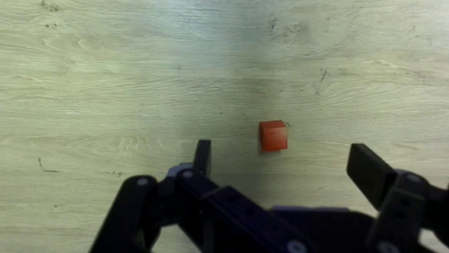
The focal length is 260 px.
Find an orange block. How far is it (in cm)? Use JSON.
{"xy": [272, 128], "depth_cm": 42.6}
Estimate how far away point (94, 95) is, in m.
0.42
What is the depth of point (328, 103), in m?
0.45
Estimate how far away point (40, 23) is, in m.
0.39
